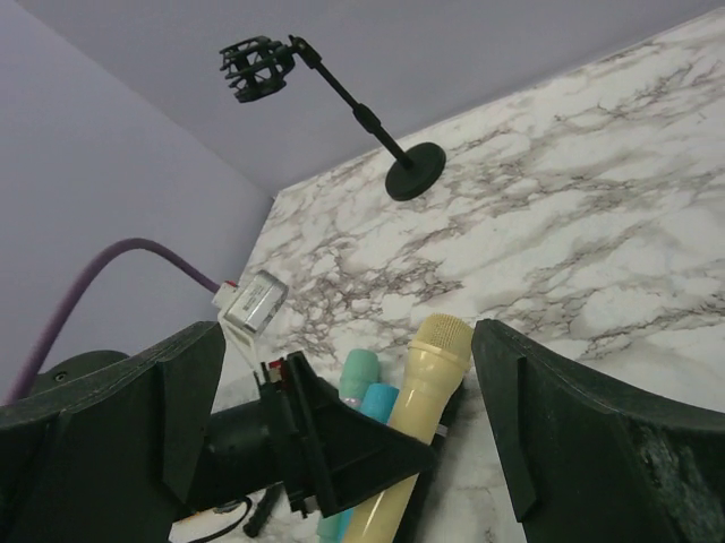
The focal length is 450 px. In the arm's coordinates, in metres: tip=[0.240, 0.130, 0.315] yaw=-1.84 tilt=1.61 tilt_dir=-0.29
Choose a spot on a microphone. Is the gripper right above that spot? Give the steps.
Microphone: at (438, 351)
Where the gripper would land: (615, 516)
Error right in the image ~ -0.060 m
Error up in the image ~ 0.105 m
Image right, in the arm's axes = (cos(yaw), sin(yaw)) = (cos(-1.84), sin(-1.84)) = (-0.266, -0.964)
Image up, in the arm's axes = (-sin(yaw), cos(yaw)) = (0.964, -0.266)
Move = error right * image right + error up * image up = -0.060 * (-0.266, -0.964) + 0.105 * (0.964, -0.266) = (0.117, 0.030) m
Goal = tip + move = (0.240, 0.130) + (0.117, 0.030) = (0.357, 0.160) m
Length of the move = sqrt(0.117**2 + 0.030**2) = 0.121 m
Lined up (within 0.02 m)? 0.121 >= 0.02, so no
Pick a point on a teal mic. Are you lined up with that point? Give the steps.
Teal mic: at (360, 370)
Where the gripper would land: (615, 516)
Error right in the image ~ -0.207 m
Error up in the image ~ 0.180 m
Image right, in the arm's axes = (cos(yaw), sin(yaw)) = (cos(-1.84), sin(-1.84)) = (-0.266, -0.964)
Image up, in the arm's axes = (-sin(yaw), cos(yaw)) = (0.964, -0.266)
Move = error right * image right + error up * image up = -0.207 * (-0.266, -0.964) + 0.180 * (0.964, -0.266) = (0.229, 0.152) m
Goal = tip + move = (0.240, 0.130) + (0.229, 0.152) = (0.469, 0.282) m
Length of the move = sqrt(0.229**2 + 0.152**2) = 0.275 m
Lined up (within 0.02 m)? 0.275 >= 0.02, so no
